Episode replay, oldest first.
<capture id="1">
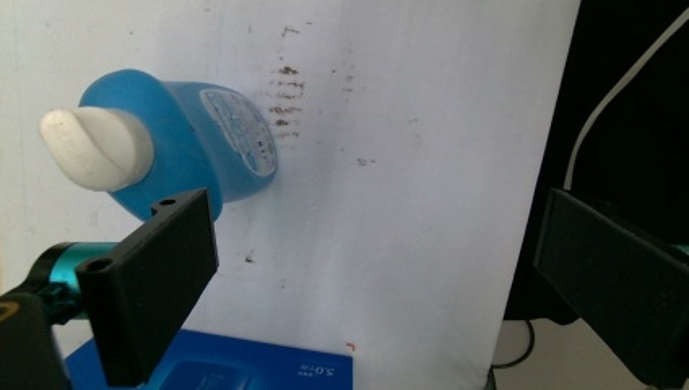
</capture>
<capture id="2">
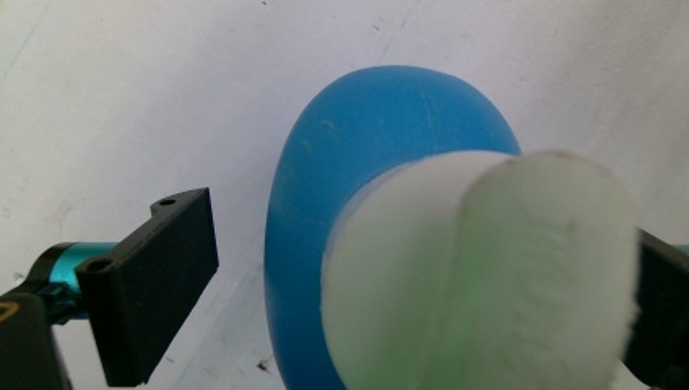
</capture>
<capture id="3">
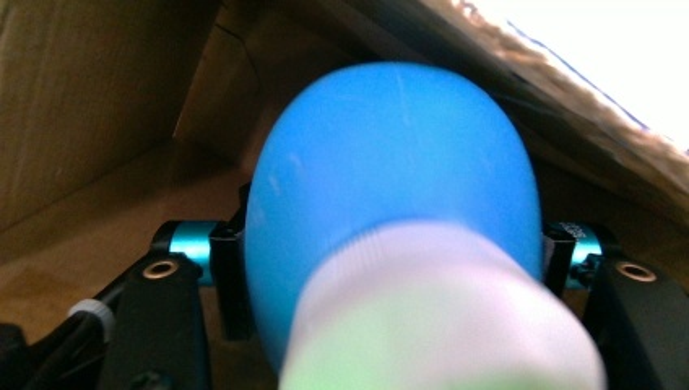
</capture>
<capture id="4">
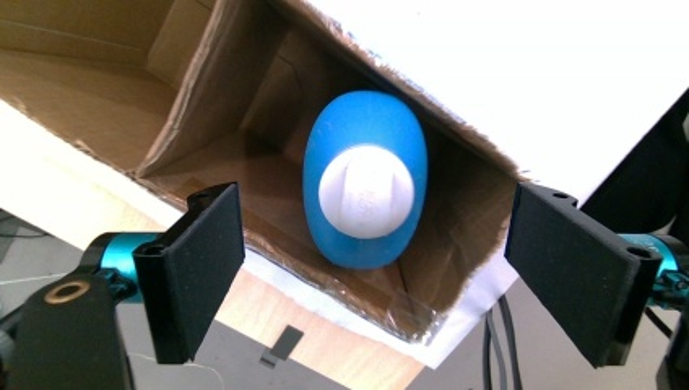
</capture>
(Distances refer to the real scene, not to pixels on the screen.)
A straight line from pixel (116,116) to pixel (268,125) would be 14.1cm long.
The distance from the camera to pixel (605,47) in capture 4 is 28.9cm.
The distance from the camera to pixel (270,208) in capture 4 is 20.4cm.
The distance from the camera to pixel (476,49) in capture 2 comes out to 23.5cm.
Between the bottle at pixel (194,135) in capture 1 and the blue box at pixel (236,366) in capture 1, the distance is 24.4cm.
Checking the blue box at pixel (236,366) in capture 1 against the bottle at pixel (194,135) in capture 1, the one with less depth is the bottle.
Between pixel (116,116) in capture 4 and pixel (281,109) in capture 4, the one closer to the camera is pixel (116,116) in capture 4.
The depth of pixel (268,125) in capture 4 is 31.8cm.
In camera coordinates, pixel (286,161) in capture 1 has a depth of 32.7cm.
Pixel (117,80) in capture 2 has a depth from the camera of 21.3cm.
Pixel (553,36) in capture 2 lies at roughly 24.0cm from the camera.
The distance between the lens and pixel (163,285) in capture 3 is 8.0cm.
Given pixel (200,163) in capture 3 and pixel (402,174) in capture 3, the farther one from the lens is pixel (200,163) in capture 3.
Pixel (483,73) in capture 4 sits 29.7cm from the camera.
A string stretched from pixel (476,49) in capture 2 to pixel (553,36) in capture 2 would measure 5.6cm.
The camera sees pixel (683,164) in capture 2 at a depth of 25.2cm.
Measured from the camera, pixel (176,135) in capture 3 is 21.9cm away.
